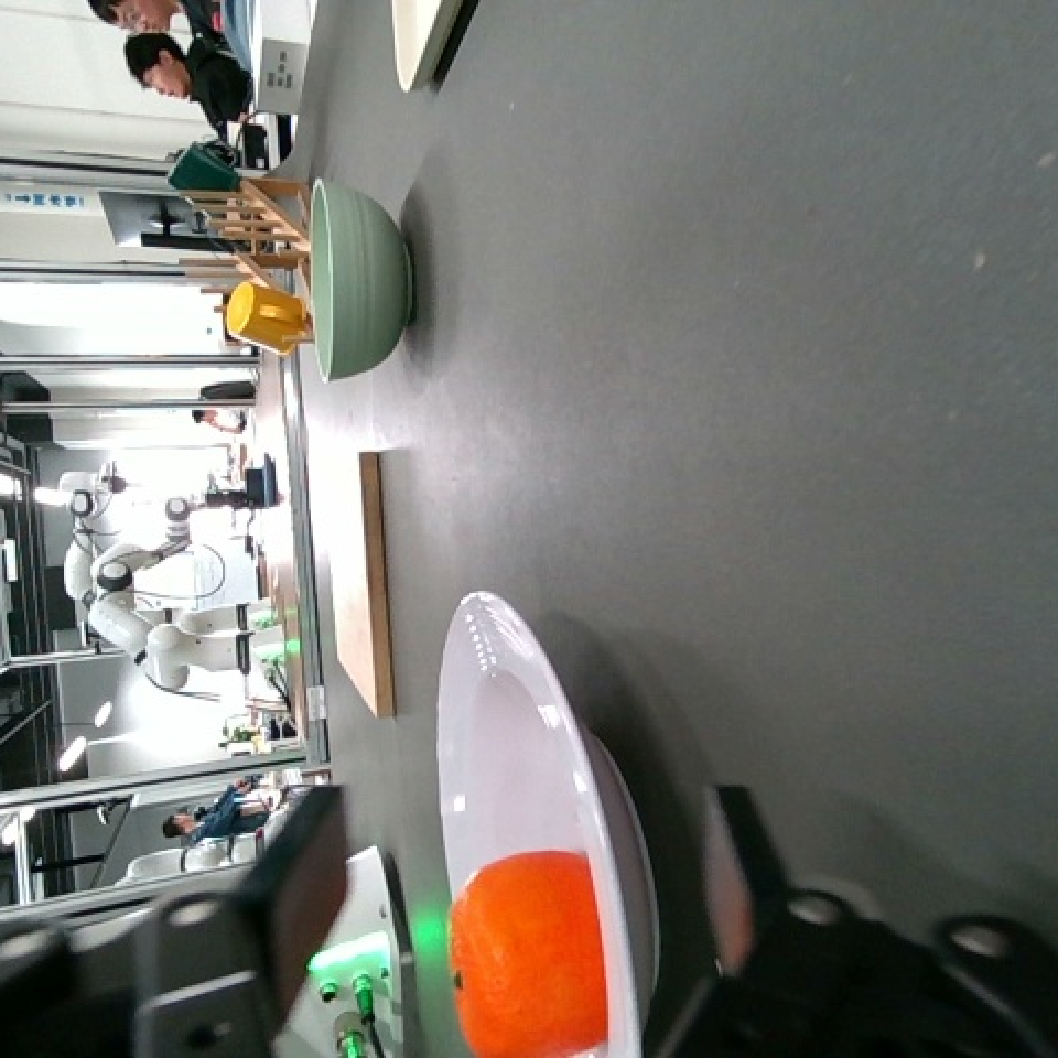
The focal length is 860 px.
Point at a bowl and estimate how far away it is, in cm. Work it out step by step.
Location: (364, 287)
Edge pixels: (362, 195), (362, 371)
Apparent size = 371 − 195 = 176 px
Physical size ≈ 11.2 cm
Distance = focal length × physical size ÷ apparent size = 860 × 11.2 ÷ 176 = 54.7 cm
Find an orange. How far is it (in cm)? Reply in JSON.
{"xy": [525, 935], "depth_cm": 27.5}
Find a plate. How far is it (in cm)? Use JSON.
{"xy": [530, 783], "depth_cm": 36.6}
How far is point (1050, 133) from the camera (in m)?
0.13
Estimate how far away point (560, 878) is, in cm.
29.0
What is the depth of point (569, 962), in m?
0.27
